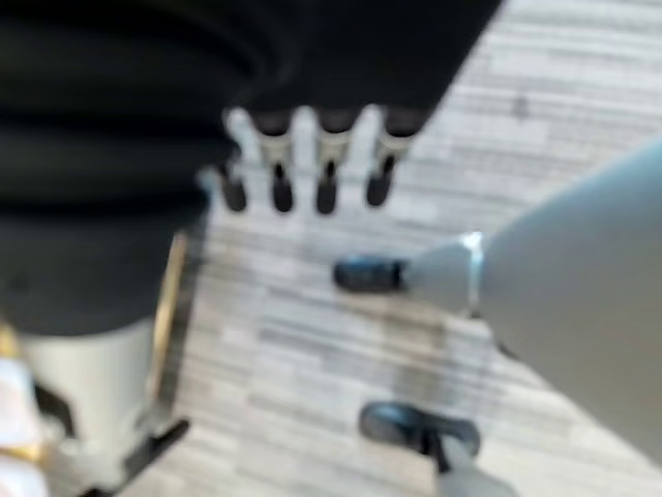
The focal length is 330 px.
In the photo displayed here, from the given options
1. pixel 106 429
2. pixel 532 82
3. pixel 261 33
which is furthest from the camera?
pixel 532 82

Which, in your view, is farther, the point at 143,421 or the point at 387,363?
the point at 387,363

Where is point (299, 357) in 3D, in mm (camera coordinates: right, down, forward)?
(-30, 165, 575)

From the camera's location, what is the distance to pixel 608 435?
0.492 meters

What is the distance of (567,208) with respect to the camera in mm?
103

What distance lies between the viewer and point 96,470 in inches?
5.48

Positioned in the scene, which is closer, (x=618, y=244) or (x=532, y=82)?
(x=618, y=244)

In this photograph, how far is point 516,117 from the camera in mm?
518

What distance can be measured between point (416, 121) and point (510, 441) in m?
0.592

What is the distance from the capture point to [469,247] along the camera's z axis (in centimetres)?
22.7

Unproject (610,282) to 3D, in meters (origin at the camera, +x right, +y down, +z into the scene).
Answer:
(0.072, 0.004, 0.080)

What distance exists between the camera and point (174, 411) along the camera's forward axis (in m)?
0.619

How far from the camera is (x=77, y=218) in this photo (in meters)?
0.071

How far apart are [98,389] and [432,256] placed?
28.9 centimetres

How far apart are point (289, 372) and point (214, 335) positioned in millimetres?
155

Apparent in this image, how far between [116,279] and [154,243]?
0.012 meters

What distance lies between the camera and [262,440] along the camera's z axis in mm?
585

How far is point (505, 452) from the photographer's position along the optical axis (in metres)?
0.515

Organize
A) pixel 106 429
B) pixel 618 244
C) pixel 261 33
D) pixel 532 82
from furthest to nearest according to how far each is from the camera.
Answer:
pixel 532 82 → pixel 106 429 → pixel 618 244 → pixel 261 33

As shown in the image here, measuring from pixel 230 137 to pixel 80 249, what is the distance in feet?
0.134

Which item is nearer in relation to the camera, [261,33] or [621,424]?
[261,33]

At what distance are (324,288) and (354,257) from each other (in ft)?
0.254

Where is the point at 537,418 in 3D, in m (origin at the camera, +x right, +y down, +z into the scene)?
(0.344, 0.241, 0.509)
